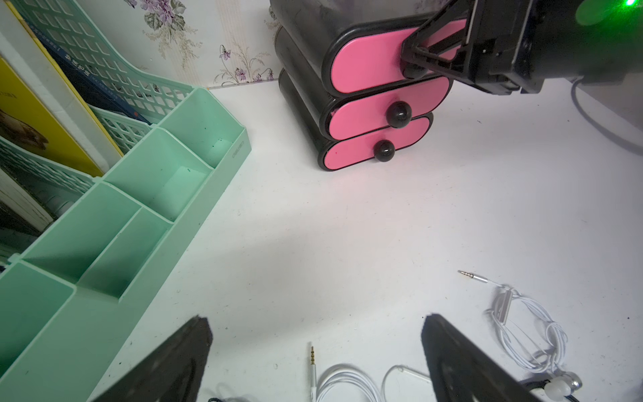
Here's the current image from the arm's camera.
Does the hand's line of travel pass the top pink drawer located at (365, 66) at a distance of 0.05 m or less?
No.
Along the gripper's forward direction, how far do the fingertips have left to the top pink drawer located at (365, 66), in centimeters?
19.6
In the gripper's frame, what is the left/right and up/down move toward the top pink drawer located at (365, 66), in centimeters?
4.9 to the right; 9.7 up
